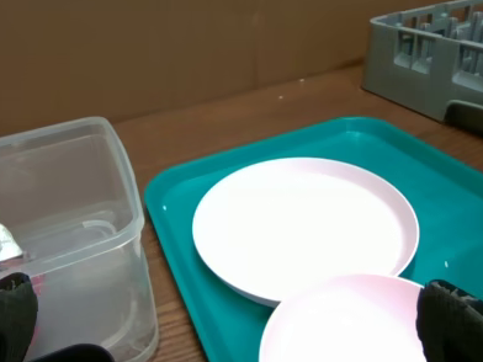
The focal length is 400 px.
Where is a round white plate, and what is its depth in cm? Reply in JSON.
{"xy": [303, 221], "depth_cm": 36.0}
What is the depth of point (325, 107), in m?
0.58
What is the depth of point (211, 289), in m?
0.31
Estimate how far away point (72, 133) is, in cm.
35.0
